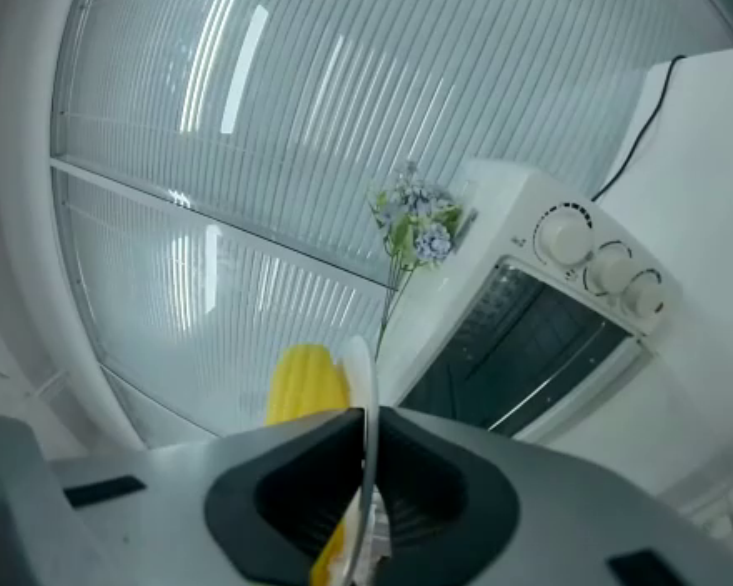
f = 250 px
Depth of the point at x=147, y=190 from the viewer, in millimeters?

About 508 millimeters.

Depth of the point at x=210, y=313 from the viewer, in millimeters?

About 674 millimeters.

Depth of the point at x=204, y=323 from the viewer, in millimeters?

About 702 millimeters.

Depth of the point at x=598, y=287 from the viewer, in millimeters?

About 176 millimeters.

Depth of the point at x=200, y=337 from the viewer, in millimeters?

About 738 millimeters.

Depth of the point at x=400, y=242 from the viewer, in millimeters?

About 288 millimeters.

